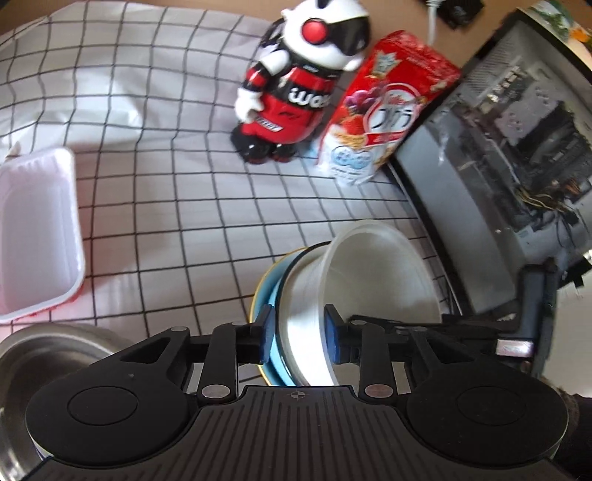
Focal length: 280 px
Point to the red cereal bag.
(384,107)
How far from the camera would you say the point at (305,239) is, in centimeters? No need to be exact.
34 cm.
Where in the image can you see a white plastic bowl?
(369,281)
